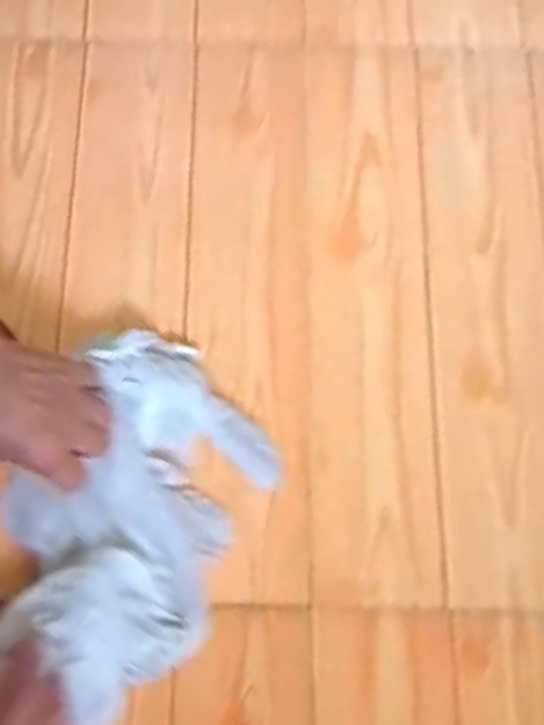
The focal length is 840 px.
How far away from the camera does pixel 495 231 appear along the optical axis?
748 millimetres

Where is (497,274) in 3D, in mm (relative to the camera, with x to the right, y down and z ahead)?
(189, -73, 730)

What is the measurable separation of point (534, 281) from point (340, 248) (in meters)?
0.166

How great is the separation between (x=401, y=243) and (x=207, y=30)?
28.2cm

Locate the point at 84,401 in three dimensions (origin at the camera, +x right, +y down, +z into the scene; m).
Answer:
(-0.134, 0.029, 0.591)

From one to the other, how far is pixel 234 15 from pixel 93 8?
13.5 cm

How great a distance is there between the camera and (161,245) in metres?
0.720

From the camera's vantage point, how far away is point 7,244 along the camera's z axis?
714 millimetres

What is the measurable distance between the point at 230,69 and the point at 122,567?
0.474 meters

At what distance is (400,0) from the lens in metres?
0.830

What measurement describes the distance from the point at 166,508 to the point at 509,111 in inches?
18.92

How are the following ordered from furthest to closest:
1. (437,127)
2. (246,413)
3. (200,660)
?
(437,127) > (246,413) > (200,660)

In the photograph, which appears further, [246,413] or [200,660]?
[246,413]

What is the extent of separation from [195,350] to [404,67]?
34.8cm

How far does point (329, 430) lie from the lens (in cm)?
66.9

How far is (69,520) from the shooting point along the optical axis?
0.588 metres

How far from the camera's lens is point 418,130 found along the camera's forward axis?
2.559 ft

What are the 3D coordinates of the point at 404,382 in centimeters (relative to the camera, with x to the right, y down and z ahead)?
(10.5, 1.7, 68.8)

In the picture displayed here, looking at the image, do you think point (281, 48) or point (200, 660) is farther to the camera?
point (281, 48)

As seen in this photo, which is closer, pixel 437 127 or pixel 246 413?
pixel 246 413

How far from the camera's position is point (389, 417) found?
2.219ft

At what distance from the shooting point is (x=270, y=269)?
2.349 ft

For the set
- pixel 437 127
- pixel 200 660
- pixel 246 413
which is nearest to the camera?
pixel 200 660
